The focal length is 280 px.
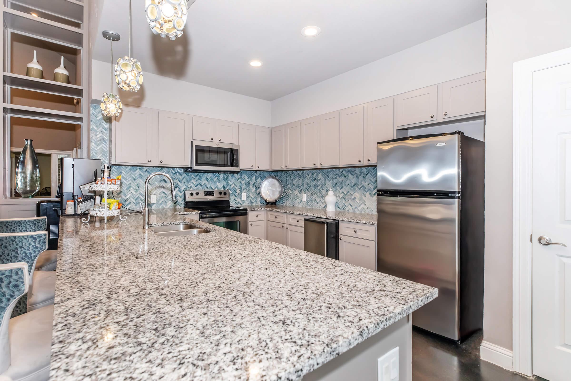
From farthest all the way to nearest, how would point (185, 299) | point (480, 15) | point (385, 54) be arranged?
point (385, 54), point (480, 15), point (185, 299)

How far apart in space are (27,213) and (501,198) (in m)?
4.80

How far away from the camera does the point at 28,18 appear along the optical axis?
10.7 feet

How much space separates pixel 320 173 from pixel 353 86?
4.27 ft

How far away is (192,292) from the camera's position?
2.75 ft

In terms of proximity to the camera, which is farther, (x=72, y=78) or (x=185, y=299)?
(x=72, y=78)

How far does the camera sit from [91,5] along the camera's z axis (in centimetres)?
321

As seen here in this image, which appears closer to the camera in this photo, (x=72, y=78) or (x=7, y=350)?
(x=7, y=350)

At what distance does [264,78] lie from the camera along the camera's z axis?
3.59 metres

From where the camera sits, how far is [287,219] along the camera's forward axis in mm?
3760

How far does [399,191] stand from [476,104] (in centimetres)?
94

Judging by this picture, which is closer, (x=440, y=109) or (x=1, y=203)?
(x=440, y=109)

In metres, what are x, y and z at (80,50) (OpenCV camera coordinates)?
(-2.83, -1.93, 3.80)

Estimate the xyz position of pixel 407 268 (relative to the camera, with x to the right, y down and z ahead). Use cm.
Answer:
(104, 66, 233)

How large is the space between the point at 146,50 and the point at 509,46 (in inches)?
123

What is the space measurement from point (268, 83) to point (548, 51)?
2.86 metres

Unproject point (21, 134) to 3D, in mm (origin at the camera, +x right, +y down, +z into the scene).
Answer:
(-3851, -814, 4023)

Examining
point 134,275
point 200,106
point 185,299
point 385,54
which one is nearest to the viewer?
point 185,299

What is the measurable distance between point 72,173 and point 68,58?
2858mm

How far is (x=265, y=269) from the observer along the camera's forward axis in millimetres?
1073

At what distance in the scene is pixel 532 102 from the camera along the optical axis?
5.69ft

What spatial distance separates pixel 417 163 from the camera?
225 cm

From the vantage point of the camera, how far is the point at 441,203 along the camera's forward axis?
2111 millimetres
